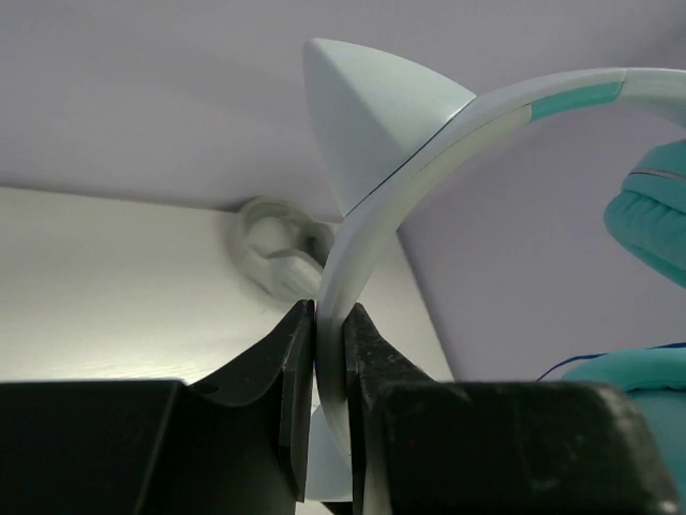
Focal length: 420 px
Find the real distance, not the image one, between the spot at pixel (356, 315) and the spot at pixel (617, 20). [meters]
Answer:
About 0.744 m
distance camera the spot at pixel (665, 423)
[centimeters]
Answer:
About 15.2 cm
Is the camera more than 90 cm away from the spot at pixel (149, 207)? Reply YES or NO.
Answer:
NO
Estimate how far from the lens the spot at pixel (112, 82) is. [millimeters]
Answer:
About 452 mm
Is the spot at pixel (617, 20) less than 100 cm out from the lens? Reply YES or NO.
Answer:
YES
